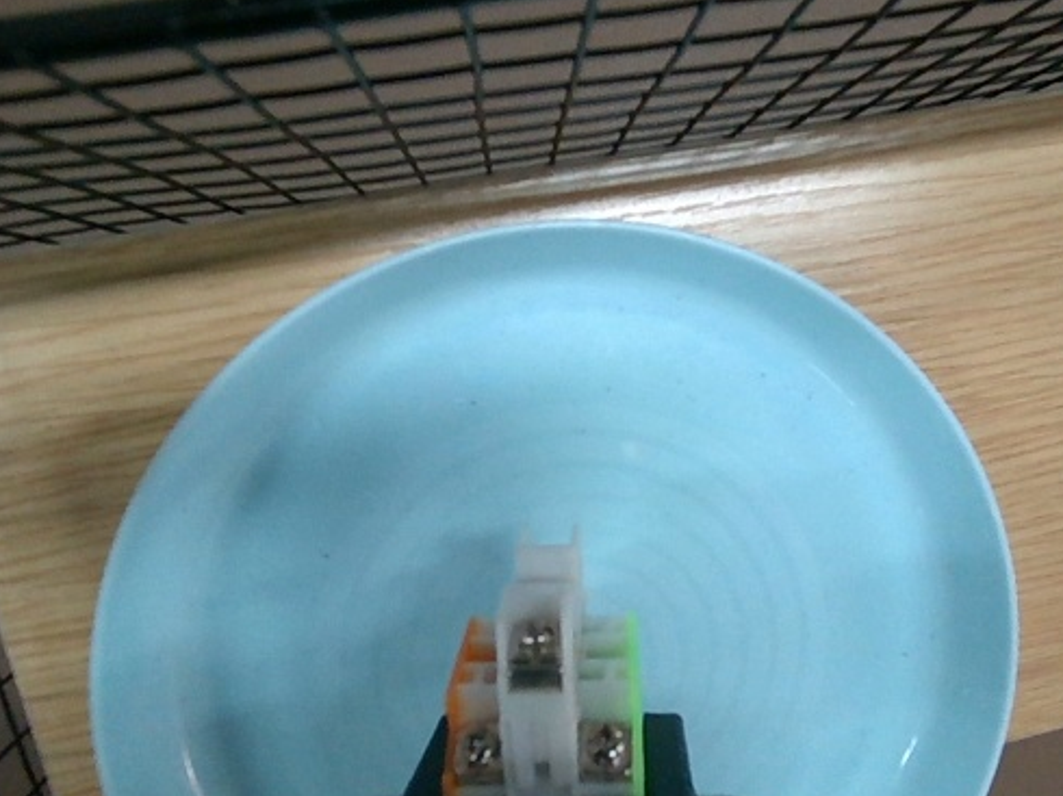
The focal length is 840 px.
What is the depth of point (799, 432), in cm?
18.0
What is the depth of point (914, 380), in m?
0.170
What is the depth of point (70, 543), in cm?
16.7
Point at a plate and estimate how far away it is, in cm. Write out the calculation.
Location: (348, 567)
Edge pixels: (116, 542), (1008, 545)
Apparent span = √((1008 − 116)² + (545 − 542)²) = 892 px
Actual span ≈ 17.7 cm
Distance = focal length × actual span ÷ apparent span = 840 × 17.7 ÷ 892 = 16.7 cm
